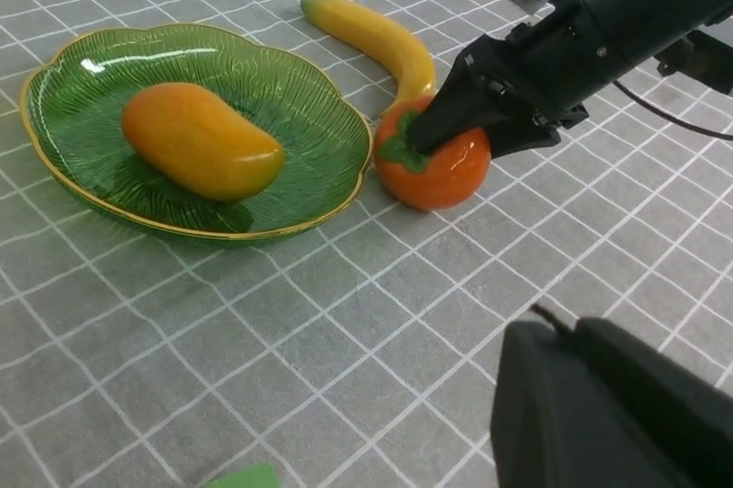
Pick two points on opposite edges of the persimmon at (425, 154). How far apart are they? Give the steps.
Physical size ≈ 8.3 cm
Edges: (379, 125), (476, 188)
Size in pixels = √((476 - 379)² + (188 - 125)²) = 116 px
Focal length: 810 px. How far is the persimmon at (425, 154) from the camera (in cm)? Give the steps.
Distance from the camera = focal length · physical size / size in pixels = 810 · 8.3 / 116 = 58.0 cm
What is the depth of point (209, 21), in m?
0.82
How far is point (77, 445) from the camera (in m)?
0.42
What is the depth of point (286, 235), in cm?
54.0
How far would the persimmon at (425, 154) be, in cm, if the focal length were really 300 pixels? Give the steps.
Distance from the camera = focal length · physical size / size in pixels = 300 · 8.3 / 116 = 21.5 cm
